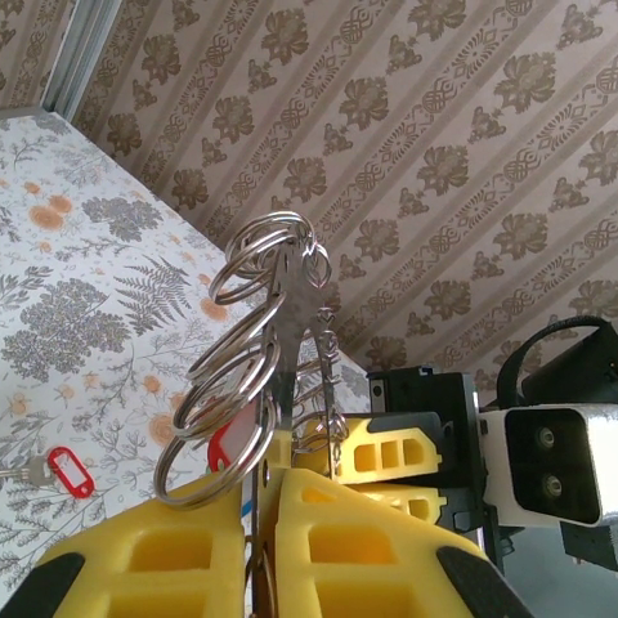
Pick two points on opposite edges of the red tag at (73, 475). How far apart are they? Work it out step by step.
Actual size ~ 5.0 cm
Endpoints: (52, 449), (89, 495)
Apparent size = sqrt((89 - 52)**2 + (495 - 449)**2) = 59 px
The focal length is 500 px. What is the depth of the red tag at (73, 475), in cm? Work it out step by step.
Distance = focal length * actual size / apparent size = 500 * 5.0 / 59 = 42.4 cm
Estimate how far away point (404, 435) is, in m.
0.216
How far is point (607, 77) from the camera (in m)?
0.583
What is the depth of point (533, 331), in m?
0.736
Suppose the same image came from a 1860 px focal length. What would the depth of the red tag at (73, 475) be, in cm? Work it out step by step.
Distance = focal length * actual size / apparent size = 1860 * 5.0 / 59 = 157.6 cm
